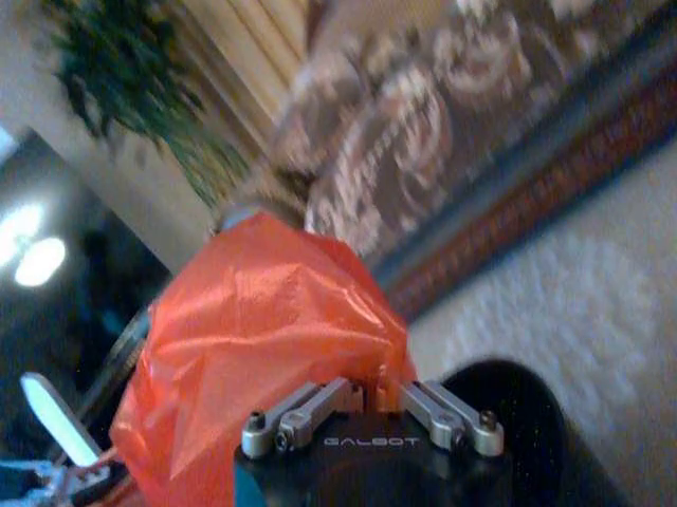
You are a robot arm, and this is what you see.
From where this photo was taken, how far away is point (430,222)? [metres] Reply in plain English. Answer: Measured from the camera, point (430,222) is 0.792 metres away.
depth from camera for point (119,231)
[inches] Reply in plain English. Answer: Seen from the camera, point (119,231) lies at a depth of 86.9 inches.
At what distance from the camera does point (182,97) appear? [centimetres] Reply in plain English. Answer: Seen from the camera, point (182,97) lies at a depth of 199.5 centimetres.
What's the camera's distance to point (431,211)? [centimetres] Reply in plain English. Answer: Measured from the camera, point (431,211) is 74.9 centimetres away.
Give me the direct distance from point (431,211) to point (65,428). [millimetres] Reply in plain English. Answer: distance from point (431,211) to point (65,428) is roughly 1685 millimetres
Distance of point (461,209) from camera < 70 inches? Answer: yes
